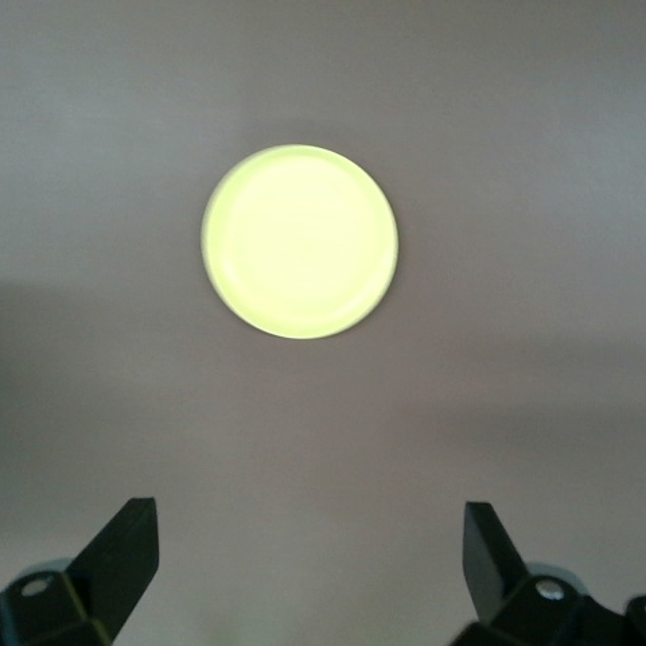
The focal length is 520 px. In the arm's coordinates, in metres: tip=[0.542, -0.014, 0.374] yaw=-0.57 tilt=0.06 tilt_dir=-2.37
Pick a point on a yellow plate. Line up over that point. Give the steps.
Yellow plate: at (300, 242)
Going straight down, the gripper lands at: (341, 319)
Offset right in the image ~ -0.040 m
Offset up in the image ~ 0.077 m
Image right, in the arm's axes = (cos(yaw), sin(yaw)) = (cos(-0.57), sin(-0.57)) = (0.842, -0.540)
Image up, in the arm's axes = (-sin(yaw), cos(yaw)) = (0.540, 0.842)
Move = offset right * image right + offset up * image up = -0.040 * (0.842, -0.540) + 0.077 * (0.540, 0.842) = (0.008, 0.086) m
Target = tip + move = (0.542, -0.014) + (0.008, 0.086) = (0.550, 0.072) m
Length of the move = sqrt(0.008**2 + 0.086**2) = 0.086 m
Lined up to begin with (within 0.02 m)? 0.086 >= 0.02, so no
